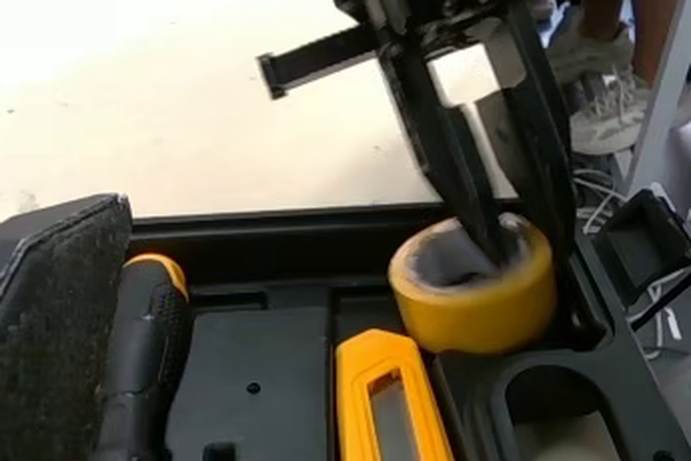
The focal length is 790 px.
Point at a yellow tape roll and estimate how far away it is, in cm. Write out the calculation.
Position in the image: (463, 303)
Endpoints: (395, 295), (552, 279)
Size in the image = sqrt((552 - 395)^2 + (295 - 279)^2) = 158 px
Physical size ≈ 4.3 cm
Distance = focal length * physical size / size in the image = 790 * 4.3 / 158 = 21.5 cm
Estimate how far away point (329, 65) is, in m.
0.25
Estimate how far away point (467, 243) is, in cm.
22.0
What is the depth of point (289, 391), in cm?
21.0
